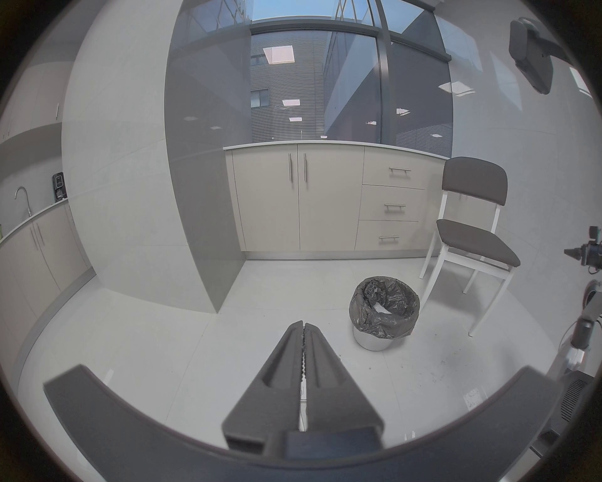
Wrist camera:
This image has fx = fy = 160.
does the camera sit more than 80 cm from the spot at column 226, row 369
Return JSON.
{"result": false}
Range to the spot at column 398, row 239? Use cm. Return JSON.
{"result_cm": 103.5}
Could you estimate how much farther the spot at column 229, row 281 is from the camera than the spot at column 214, row 273? Use cm. Return JSON.
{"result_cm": 16.5}
how far away is the spot at column 267, row 197 from the spot at column 226, row 369
Use cm. Return JSON.
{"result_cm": 88.3}
Report the depth value at the spot at column 267, row 197. Use cm. Return JSON.
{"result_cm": 93.6}
Range to the spot at column 385, row 337? Use cm. Return JSON.
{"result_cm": 43.1}
Say the depth of the spot at column 228, row 361. Use cm. Return JSON.
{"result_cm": 52.9}
